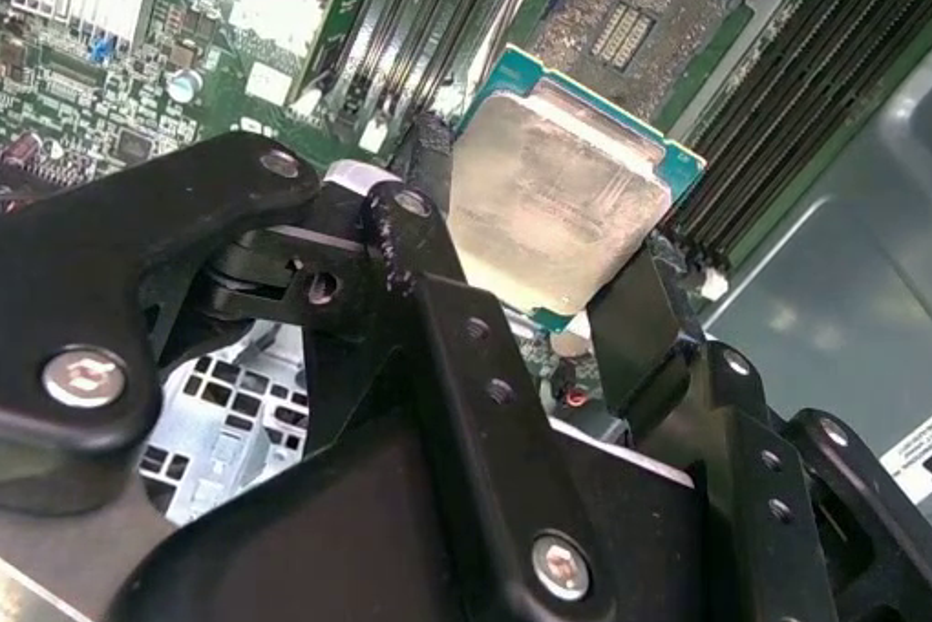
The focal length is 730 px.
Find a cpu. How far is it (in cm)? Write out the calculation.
Pixel: (554, 207)
Opposite edges: (455, 140), (637, 250)
Apparent span = sqrt((637 - 455)**2 + (250 - 140)**2) = 213 px
Physical span ~ 4.3 cm
Depth = focal length * physical span / apparent span = 730 * 4.3 / 213 = 14.7 cm
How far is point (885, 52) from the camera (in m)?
0.225
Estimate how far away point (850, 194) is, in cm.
24.2
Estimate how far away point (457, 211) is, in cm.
14.3
